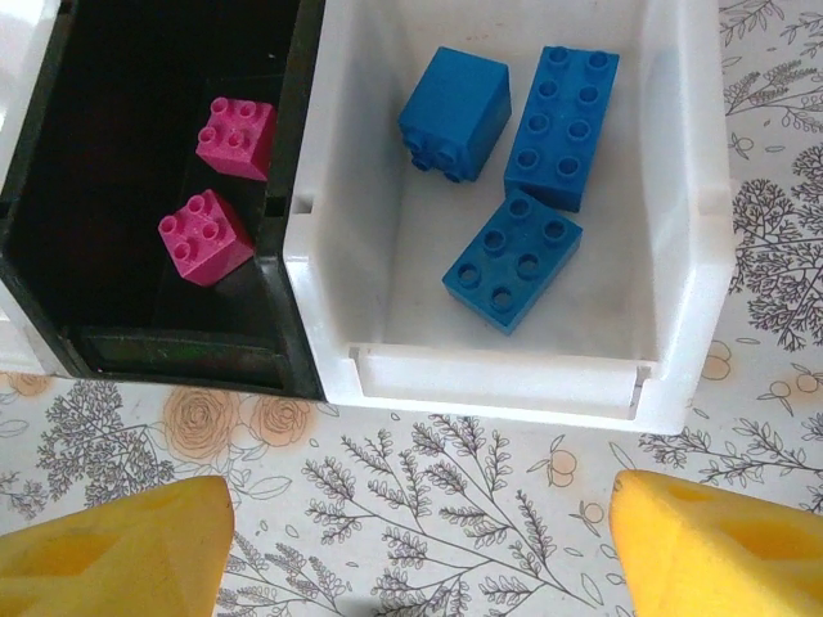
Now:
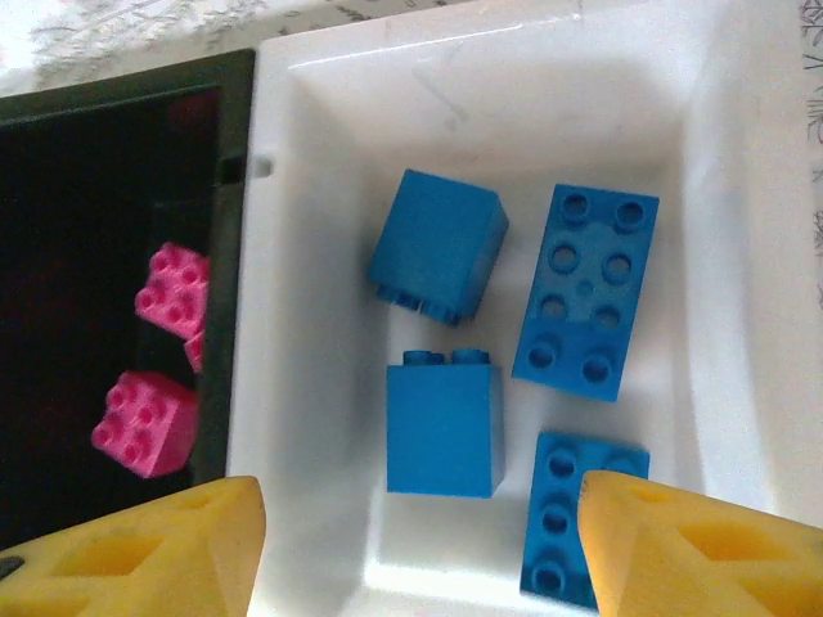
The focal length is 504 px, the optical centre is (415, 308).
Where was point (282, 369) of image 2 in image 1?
[342, 100]
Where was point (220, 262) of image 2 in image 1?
[301, 34]
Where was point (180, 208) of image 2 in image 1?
[237, 81]
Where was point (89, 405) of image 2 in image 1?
[146, 215]
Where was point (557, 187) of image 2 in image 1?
[545, 48]
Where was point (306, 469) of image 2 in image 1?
[348, 189]
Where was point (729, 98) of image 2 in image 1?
out of view
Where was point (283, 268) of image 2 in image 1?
[349, 36]
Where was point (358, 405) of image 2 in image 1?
[382, 188]
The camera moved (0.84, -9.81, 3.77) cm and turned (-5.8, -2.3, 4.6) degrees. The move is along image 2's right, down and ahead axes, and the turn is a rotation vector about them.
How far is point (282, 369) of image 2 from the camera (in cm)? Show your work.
Match in image 1: (342, 100)
Lens distortion: small
Corrected for the turn = (342, 100) rotated by (5.8, 2.3, -4.6) degrees = (340, 45)
Disparity in y = 45 - 369 = -324 px
Pixels from centre = 45 - 308 = -263 px
Depth = (focal length * move down - pixels from centre * move ahead) / disparity = (504 * (-9.81) - (-263) * 3.77) / (-324) = (-4944.24 - (-991.51)) / (-324) = -3952.73 / (-324) = 12.2 cm
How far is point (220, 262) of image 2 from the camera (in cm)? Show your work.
Match in image 1: (301, 34)
Lens distortion: small
Corrected for the turn = (301, 34) rotated by (5.8, 2.3, -4.6) degrees = (291, -23)
Disparity in y = -23 - 262 = -285 px
Pixels from centre = -23 - 308 = -331 px
Depth = (focal length * move down - pixels from centre * move ahead) / disparity = (504 * (-9.81) - (-331) * 3.77) / (-285) = (-4944.24 - (-1247.87)) / (-285) = -3696.37 / (-285) = 13.0 cm
